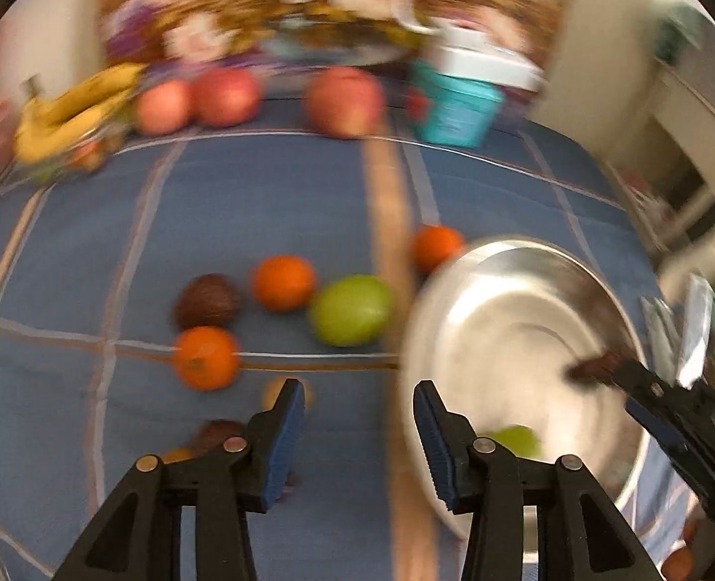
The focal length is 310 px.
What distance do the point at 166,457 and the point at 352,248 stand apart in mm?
177

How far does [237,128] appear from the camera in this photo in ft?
0.897

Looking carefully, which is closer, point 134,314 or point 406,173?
point 134,314

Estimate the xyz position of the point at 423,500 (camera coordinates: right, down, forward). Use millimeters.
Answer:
(38, 119, 141)

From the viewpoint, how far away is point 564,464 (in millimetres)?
59

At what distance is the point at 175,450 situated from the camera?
124mm

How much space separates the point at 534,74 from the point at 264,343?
36.9cm

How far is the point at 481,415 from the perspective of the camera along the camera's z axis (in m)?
0.170

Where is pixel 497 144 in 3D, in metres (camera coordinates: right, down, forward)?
(0.180, -0.190, 0.332)

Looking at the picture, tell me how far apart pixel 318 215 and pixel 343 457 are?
16.5cm

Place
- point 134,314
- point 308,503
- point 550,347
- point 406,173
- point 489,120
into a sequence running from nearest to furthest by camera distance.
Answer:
point 308,503 < point 134,314 < point 550,347 < point 406,173 < point 489,120

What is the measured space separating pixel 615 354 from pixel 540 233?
0.134m

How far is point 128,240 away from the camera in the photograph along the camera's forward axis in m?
0.194

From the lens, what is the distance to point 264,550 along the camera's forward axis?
115 mm

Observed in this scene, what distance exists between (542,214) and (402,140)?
16.7cm

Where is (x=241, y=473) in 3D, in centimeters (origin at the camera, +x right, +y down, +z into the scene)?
(-3.0, 4.6, 6.3)

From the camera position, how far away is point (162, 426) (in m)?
0.139

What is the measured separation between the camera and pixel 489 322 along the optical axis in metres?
0.203

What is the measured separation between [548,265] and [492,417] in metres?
0.131

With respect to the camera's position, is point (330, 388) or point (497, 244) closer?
point (330, 388)

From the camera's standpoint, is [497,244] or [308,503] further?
[497,244]

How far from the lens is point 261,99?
0.311m

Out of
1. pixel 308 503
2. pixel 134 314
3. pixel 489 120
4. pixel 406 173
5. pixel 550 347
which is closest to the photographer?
pixel 308 503
